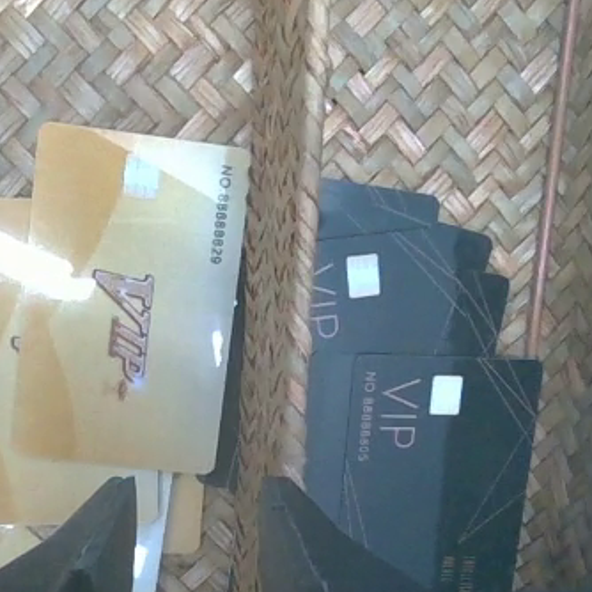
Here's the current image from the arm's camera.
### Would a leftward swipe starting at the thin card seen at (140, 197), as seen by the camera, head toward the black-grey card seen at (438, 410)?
no

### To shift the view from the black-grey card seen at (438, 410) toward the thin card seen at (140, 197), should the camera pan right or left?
left

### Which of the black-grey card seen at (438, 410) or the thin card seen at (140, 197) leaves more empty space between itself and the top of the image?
the black-grey card

